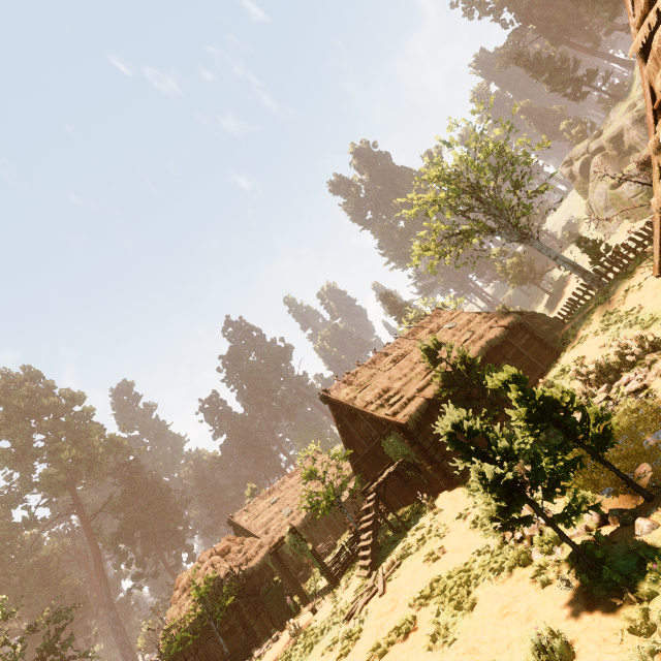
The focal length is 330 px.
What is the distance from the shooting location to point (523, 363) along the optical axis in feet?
64.7

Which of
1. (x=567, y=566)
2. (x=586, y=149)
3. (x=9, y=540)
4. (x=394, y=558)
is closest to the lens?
(x=567, y=566)

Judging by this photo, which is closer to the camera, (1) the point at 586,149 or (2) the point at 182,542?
(1) the point at 586,149

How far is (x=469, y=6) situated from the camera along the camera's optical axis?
6450 centimetres

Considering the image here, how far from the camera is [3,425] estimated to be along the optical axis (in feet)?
168

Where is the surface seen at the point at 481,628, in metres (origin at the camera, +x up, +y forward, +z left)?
(-6.04, 6.70, -3.07)

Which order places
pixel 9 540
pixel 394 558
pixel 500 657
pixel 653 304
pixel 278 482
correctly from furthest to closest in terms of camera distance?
pixel 9 540 > pixel 278 482 > pixel 653 304 > pixel 394 558 > pixel 500 657

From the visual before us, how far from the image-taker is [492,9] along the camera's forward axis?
64125 mm

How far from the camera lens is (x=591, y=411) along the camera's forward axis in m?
6.73

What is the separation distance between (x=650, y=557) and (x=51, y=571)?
2957 inches

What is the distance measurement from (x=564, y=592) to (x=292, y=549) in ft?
87.4

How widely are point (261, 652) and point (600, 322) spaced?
24.1m

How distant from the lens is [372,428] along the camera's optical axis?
729 inches

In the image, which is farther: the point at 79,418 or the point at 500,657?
the point at 79,418

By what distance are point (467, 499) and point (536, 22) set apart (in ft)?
274

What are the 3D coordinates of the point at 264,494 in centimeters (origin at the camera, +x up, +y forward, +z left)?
(-1658, 3347, 664)

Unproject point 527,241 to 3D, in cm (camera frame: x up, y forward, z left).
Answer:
(650, 2403, -1431)

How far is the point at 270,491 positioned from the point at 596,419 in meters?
33.0

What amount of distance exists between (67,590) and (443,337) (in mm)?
67085

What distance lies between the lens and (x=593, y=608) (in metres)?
5.43

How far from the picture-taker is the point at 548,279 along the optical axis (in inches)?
2525

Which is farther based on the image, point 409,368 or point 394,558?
point 409,368

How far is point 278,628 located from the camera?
1920cm
